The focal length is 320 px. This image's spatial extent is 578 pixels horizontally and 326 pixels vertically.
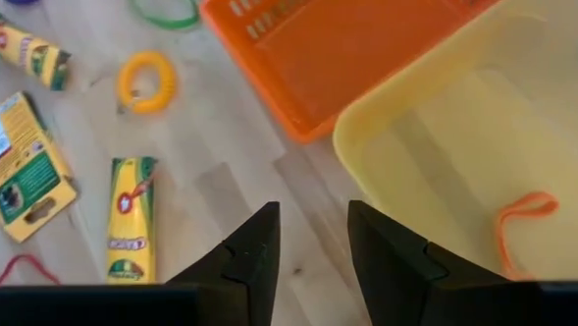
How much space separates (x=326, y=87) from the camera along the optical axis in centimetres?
22.5

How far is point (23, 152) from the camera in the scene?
0.269 meters

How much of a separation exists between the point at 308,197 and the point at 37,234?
9.20 inches

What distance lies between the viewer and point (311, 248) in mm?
215

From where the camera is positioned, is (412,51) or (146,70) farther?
(146,70)

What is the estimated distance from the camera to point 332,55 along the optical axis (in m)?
0.226

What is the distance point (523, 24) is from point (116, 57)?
30.5 centimetres

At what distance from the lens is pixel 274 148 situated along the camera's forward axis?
230mm

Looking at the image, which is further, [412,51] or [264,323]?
[412,51]

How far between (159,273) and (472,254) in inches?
8.46

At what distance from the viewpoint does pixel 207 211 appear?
0.773ft

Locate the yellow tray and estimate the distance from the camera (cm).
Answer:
[527,118], 19.5 cm

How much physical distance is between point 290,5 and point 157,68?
0.384 ft

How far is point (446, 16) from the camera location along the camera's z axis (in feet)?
0.694

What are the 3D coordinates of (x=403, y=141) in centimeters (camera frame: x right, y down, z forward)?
(7.5, -1.4, 21.0)

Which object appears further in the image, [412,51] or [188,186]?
[188,186]

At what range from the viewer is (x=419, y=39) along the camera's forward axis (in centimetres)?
21.4

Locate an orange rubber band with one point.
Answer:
[508,212]

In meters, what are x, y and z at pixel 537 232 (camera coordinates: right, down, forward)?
(0.146, 0.041, 0.186)
